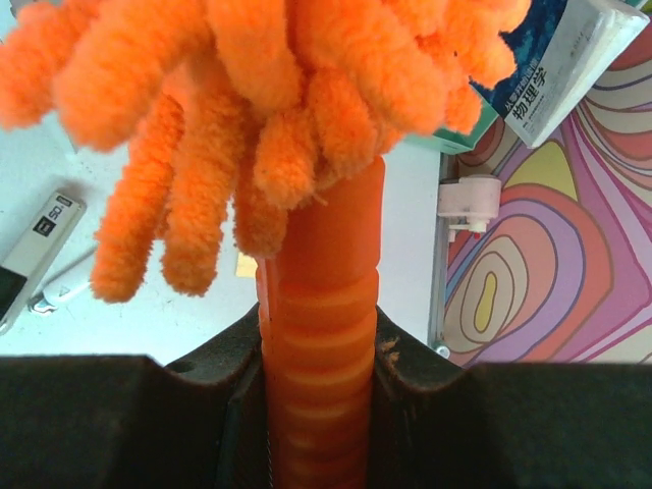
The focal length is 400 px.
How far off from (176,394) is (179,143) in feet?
0.13

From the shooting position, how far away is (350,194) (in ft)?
0.23

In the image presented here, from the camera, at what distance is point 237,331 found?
99 mm

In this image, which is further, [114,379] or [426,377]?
[426,377]

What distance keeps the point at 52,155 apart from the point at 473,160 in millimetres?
587

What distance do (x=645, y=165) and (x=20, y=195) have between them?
654 millimetres

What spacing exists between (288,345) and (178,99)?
48 millimetres

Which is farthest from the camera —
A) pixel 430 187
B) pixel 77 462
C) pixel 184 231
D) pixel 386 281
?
pixel 430 187

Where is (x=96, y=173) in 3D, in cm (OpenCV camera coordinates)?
(-23.8, -7.8, 41.6)

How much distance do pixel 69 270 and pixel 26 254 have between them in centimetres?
5.0

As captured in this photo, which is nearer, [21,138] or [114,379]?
[114,379]

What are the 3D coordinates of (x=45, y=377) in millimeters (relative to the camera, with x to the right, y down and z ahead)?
(-23, 11, 33)

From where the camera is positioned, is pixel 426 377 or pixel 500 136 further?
pixel 500 136

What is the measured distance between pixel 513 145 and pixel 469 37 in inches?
24.01

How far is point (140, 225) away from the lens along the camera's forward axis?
0.199 ft

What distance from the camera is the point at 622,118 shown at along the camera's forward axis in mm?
469

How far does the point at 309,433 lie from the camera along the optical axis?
84 millimetres

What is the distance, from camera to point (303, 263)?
0.240 feet

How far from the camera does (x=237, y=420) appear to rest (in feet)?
0.20

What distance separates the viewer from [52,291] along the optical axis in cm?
39.0

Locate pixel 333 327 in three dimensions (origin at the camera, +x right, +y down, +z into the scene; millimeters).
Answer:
(2, 15, 77)

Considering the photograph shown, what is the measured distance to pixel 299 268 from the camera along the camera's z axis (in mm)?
74

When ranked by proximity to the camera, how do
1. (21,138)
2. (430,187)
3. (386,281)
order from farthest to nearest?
1. (430,187)
2. (386,281)
3. (21,138)
